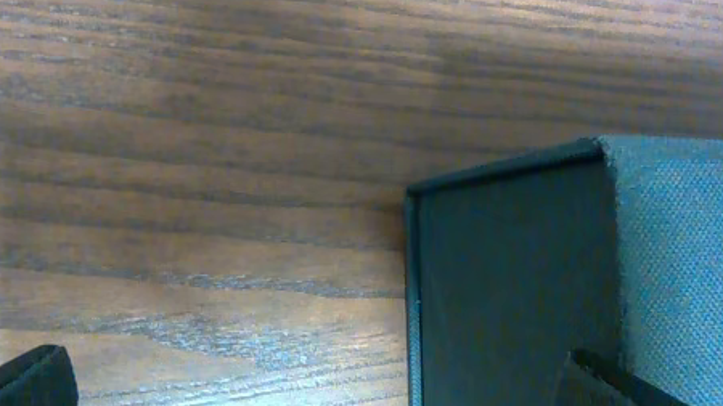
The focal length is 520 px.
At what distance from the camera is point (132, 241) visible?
13.8 cm

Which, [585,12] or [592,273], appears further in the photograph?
[585,12]

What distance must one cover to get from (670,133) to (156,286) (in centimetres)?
19.4

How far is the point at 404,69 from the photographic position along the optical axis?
6.76 inches

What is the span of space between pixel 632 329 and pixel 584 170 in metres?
0.03

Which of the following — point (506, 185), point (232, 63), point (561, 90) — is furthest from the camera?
point (561, 90)

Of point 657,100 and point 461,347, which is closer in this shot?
point 461,347

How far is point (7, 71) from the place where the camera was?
0.425 ft

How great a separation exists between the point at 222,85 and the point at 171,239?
0.155ft

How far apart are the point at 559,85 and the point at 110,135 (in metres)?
0.15

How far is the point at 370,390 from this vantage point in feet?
0.53

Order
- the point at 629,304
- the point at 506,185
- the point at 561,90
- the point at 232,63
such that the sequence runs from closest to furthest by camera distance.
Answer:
the point at 629,304 < the point at 506,185 < the point at 232,63 < the point at 561,90

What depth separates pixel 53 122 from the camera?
0.13 metres

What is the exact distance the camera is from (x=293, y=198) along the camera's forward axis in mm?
155

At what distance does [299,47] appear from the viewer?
159 mm

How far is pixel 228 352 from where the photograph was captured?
14.6 cm

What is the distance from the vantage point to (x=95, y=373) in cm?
13.2

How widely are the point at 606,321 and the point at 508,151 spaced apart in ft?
0.31

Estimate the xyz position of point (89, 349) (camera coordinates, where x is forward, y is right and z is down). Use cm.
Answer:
(13.2, -7.2, 3.9)

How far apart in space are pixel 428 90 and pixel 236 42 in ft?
0.21

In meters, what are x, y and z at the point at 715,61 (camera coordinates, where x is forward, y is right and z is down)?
(0.222, 0.141, -0.057)

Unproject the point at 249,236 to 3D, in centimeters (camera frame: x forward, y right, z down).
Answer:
(15.0, -3.3, 1.0)

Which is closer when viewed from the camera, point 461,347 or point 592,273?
point 592,273
